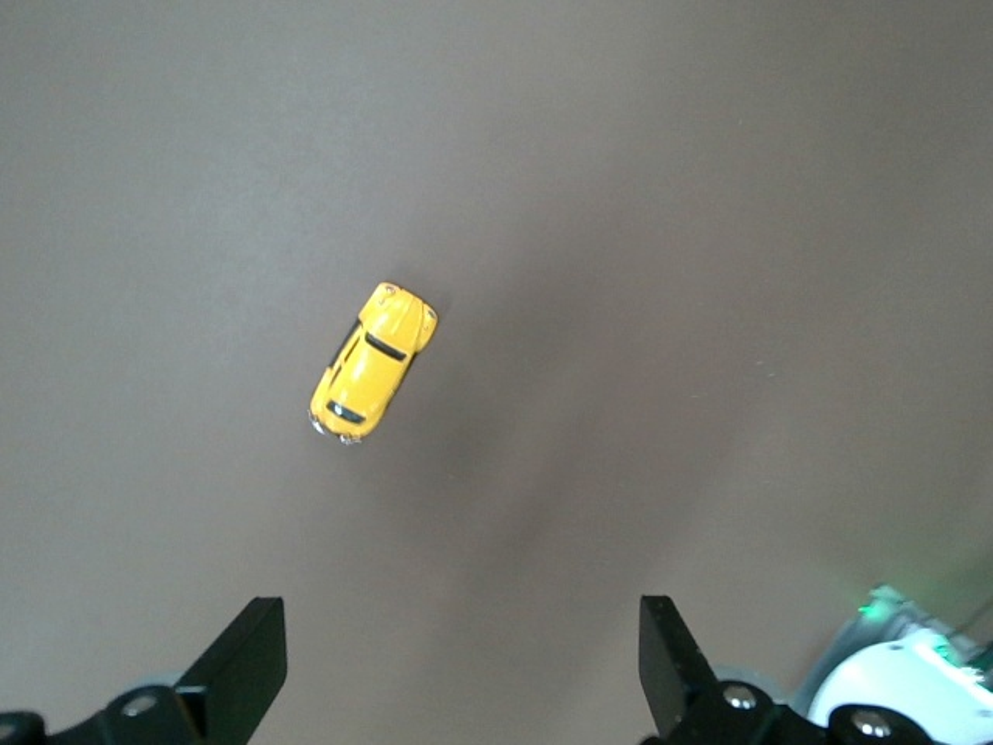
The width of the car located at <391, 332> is 4.6 cm.
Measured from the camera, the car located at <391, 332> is 38.8 cm away.
